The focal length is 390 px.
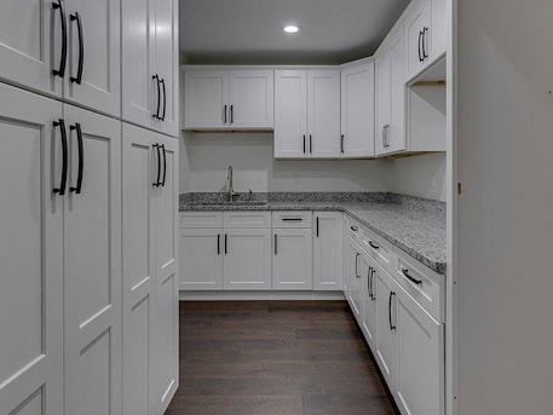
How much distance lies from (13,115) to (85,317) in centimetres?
61

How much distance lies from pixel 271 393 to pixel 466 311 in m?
1.30

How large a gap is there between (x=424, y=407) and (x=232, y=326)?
192 centimetres

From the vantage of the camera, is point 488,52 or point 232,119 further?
point 232,119

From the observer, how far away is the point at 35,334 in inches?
36.2

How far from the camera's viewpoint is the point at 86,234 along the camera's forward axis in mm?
1122

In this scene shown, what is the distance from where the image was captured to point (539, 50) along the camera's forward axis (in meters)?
1.30

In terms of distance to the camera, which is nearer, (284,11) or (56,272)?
(56,272)

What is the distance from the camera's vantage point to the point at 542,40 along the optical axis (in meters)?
1.30

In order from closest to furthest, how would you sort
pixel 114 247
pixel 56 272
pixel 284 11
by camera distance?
pixel 56 272 < pixel 114 247 < pixel 284 11

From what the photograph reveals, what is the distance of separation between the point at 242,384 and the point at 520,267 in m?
1.65

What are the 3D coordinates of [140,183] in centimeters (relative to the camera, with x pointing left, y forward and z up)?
(53, 152, 10)

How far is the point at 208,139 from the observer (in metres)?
4.37

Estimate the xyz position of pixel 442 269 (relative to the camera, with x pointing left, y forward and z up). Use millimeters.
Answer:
(-591, 1379, -217)

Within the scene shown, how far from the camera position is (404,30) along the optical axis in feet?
8.62

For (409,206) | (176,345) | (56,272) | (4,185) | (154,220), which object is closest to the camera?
(4,185)

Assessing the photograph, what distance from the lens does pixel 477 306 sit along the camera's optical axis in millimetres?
1346

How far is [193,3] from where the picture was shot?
2.83 meters

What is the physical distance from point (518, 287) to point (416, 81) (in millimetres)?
1696

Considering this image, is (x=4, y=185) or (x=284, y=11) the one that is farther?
(x=284, y=11)

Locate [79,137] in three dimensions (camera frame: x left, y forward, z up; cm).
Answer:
(52, 101, 19)

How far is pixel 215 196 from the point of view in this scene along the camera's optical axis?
4.38 metres

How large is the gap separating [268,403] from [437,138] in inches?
79.8
